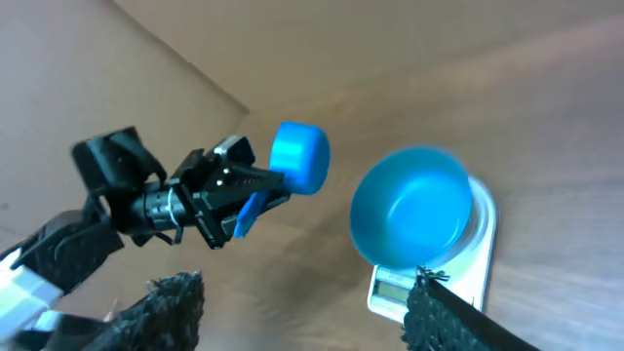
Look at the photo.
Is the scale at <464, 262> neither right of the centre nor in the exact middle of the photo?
no
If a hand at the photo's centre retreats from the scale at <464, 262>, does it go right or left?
left
